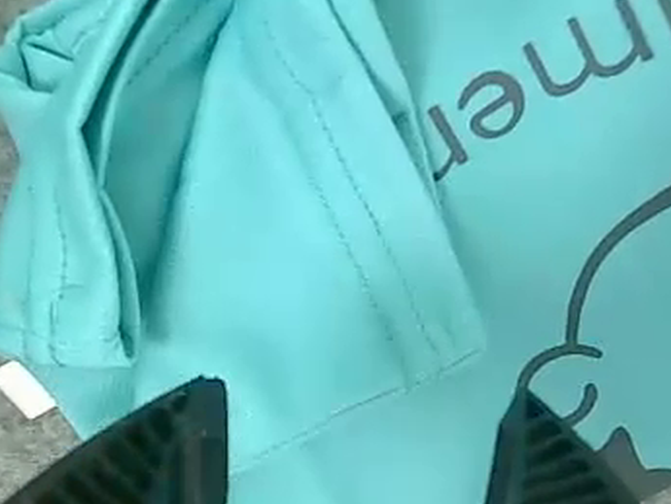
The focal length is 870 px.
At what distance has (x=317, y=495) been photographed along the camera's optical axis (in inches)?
7.66

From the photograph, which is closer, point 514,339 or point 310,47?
point 310,47

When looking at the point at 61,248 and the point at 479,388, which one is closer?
the point at 61,248

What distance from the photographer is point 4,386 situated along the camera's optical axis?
194 mm

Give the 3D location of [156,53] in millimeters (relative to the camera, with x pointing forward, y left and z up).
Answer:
(163, 34, 37)

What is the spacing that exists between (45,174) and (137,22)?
3.3 cm

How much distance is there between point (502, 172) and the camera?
17.5 centimetres

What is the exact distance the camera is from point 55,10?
163 millimetres

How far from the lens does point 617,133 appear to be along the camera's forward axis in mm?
175

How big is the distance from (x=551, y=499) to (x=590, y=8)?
0.100m

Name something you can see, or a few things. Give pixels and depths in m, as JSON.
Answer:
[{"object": "rumpled teal shirt", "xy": [288, 205], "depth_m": 0.167}]

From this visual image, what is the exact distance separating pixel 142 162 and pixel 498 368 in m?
0.086

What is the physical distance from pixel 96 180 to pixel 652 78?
0.107 metres

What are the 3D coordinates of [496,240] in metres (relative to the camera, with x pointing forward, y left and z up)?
(0.179, -0.033, 0.002)

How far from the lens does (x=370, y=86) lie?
157mm

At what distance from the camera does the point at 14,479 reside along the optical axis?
0.202m

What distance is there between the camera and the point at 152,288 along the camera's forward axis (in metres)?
0.177
